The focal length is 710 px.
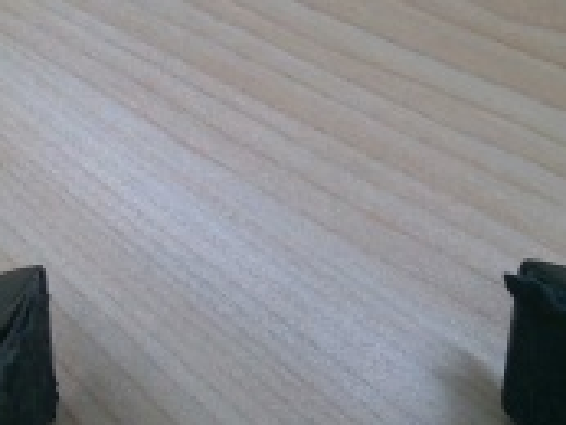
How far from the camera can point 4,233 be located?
118 mm

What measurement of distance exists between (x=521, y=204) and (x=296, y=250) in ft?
0.136

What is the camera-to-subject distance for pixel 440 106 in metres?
0.141

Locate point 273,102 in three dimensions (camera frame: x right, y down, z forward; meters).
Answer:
(-0.002, -0.021, 0.139)

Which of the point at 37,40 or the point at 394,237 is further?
the point at 37,40

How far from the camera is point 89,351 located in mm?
108

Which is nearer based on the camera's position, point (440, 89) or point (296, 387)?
point (296, 387)

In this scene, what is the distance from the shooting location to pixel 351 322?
114mm

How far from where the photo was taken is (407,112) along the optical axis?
140 millimetres

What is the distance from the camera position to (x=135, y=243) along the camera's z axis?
120 mm

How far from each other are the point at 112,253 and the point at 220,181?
0.023m

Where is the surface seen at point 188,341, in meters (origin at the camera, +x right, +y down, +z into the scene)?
(-0.015, 0.020, 0.110)

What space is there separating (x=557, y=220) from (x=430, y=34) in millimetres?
48

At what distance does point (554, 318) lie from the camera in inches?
3.29

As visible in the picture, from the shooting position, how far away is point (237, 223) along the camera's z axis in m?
0.123

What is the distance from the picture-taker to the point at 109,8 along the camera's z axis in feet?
0.494

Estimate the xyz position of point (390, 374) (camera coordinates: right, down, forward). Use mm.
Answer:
(16, 25, 110)

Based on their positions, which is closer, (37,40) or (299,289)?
(299,289)

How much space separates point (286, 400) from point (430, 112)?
0.211 feet

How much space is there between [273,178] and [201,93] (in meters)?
0.024

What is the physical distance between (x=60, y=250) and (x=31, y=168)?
1.9 cm
